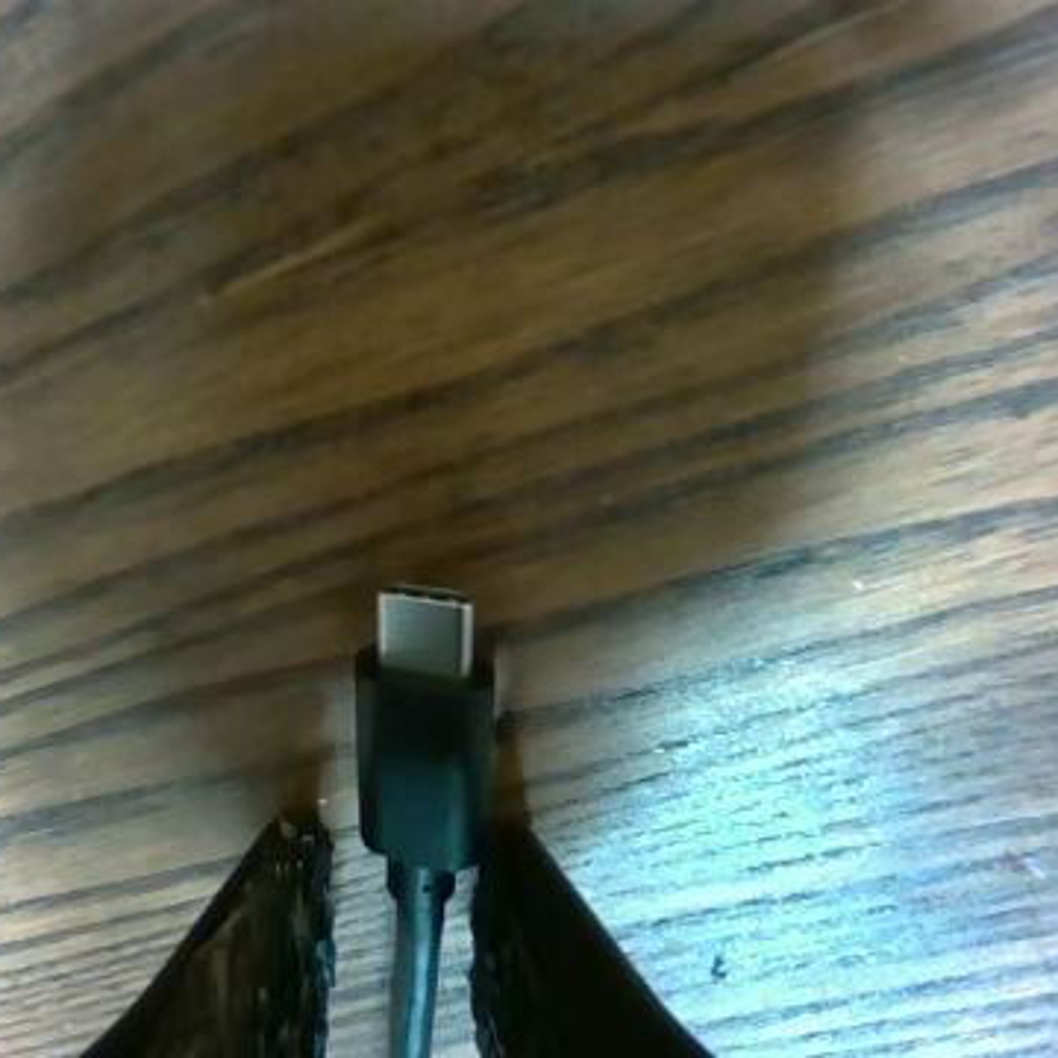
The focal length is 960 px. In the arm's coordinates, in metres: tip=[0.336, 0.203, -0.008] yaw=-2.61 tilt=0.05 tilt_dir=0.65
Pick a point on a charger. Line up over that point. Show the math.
Charger: at (424, 721)
Going straight down, the gripper lands at: (418, 875)
Gap right in the picture: about 0.001 m
Gap up in the picture: about 0.021 m
Picture right, in the arm's axes = (cos(yaw), sin(yaw)) = (cos(-2.61), sin(-2.61)) = (-0.862, -0.507)
Picture up, in the arm's axes = (-sin(yaw), cos(yaw)) = (0.507, -0.862)
Move = gap right * picture right + gap up * picture up = 0.001 * (-0.862, -0.507) + 0.021 * (0.507, -0.862) = (0.010, -0.019) m
Goal = tip + move = (0.336, 0.203) + (0.010, -0.019) = (0.346, 0.184) m
Distance to move = sqrt(0.010^2 + (-0.019)^2) = 0.021 m
Lined up before the move (within 0.02 m)? 0.021 >= 0.02, so no
